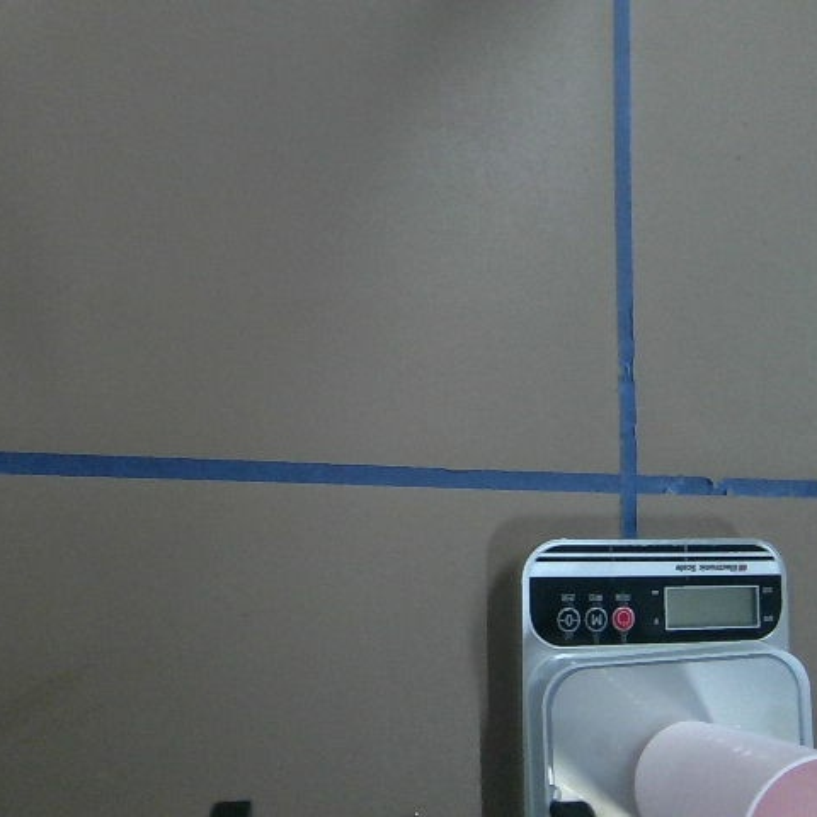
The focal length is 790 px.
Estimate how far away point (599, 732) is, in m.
0.367
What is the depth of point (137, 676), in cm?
35.7
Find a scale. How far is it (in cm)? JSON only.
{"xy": [649, 634], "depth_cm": 39.2}
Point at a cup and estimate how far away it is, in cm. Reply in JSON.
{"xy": [698, 770], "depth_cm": 32.6}
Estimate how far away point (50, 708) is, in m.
0.348
